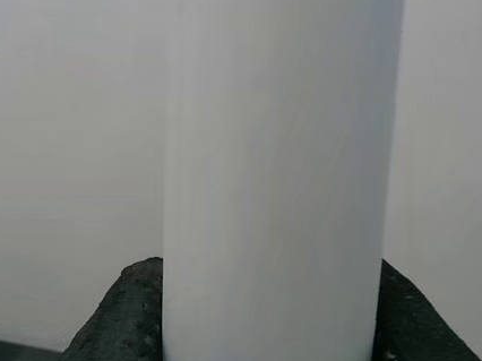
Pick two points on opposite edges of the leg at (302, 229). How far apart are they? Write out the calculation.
Real size ~ 3.1 cm
Endpoints: (165, 228), (383, 230)
Size in the image = sqrt((383 - 165)**2 + (230 - 228)**2) = 218 px
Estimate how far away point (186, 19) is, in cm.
6.1
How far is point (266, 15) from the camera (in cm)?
5.6
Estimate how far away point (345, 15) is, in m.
0.06
